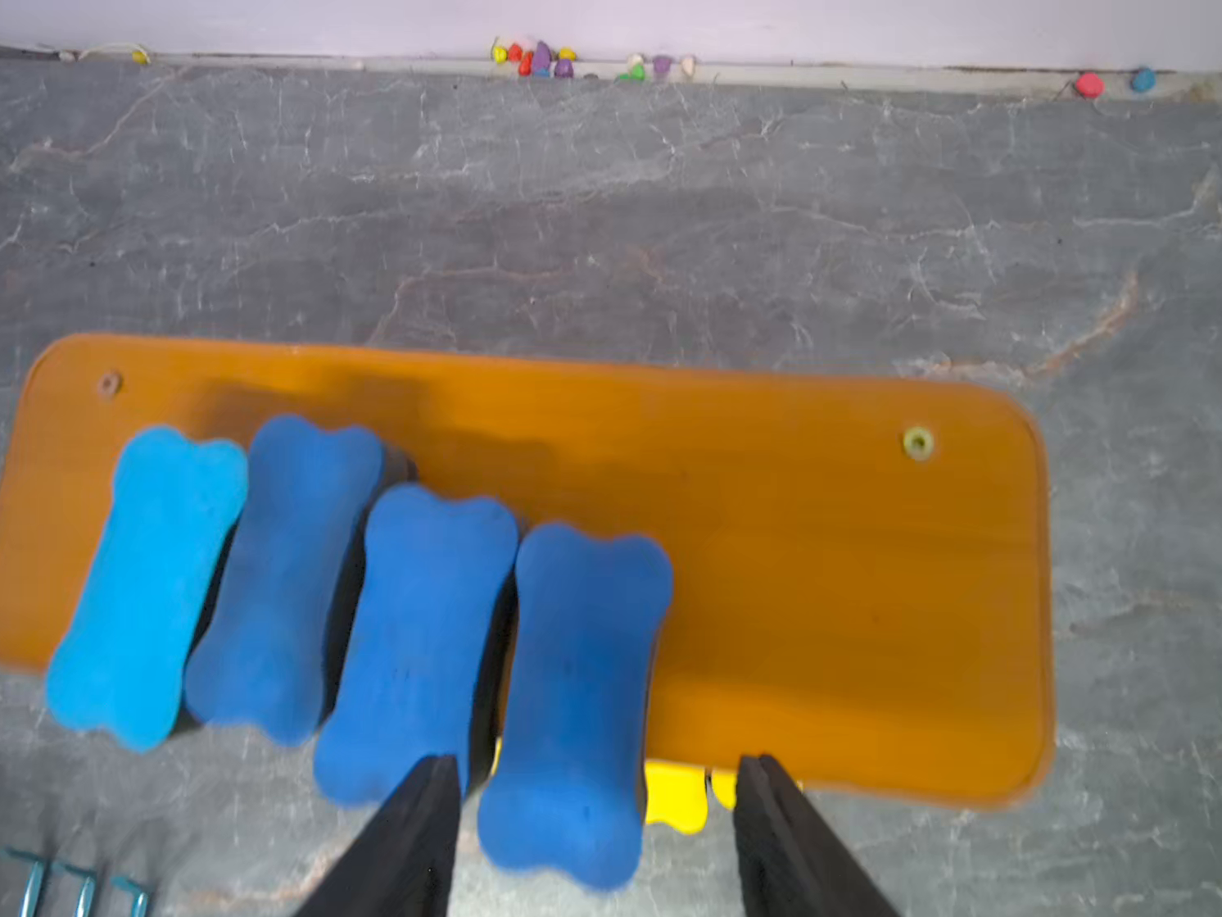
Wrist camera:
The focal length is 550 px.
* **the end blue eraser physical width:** 3cm.
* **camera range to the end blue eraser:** 12cm.
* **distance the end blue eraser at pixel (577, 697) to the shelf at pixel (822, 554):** 7cm.
